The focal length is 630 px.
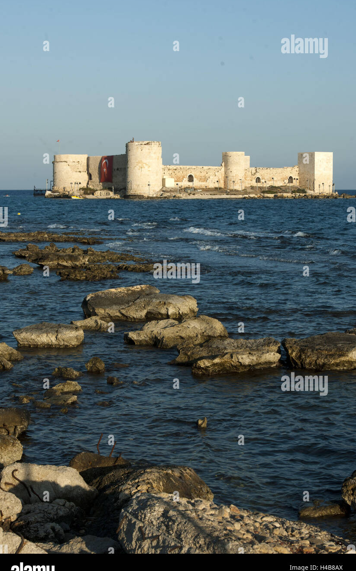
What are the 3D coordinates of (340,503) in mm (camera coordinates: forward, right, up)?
(6680, 1737, -2337)

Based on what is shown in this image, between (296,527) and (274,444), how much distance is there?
111 inches

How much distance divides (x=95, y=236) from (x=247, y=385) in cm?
2832

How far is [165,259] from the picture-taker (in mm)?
27293

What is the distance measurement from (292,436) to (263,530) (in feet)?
11.7

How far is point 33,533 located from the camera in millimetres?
5468

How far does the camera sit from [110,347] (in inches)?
513

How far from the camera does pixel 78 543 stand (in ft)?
16.4

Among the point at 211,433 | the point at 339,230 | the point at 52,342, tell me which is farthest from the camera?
the point at 339,230

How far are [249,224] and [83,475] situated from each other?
42.4 meters

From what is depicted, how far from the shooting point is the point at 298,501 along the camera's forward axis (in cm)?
683

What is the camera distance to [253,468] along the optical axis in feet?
24.9

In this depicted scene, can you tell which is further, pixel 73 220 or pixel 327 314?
pixel 73 220

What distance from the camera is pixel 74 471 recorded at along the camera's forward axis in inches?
259

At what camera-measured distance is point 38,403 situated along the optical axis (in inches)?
379

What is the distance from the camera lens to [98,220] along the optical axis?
5220cm

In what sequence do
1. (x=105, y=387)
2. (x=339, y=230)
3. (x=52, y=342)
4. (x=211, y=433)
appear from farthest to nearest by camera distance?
(x=339, y=230) → (x=52, y=342) → (x=105, y=387) → (x=211, y=433)

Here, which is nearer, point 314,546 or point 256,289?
point 314,546

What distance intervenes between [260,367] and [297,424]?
8.36 ft

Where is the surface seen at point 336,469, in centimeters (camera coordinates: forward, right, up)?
(759, 193, -224)

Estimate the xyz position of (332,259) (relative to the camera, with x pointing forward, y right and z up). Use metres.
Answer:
(27.73, 6.86, 1.15)

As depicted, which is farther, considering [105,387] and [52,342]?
[52,342]

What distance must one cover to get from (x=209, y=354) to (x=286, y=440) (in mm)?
3283
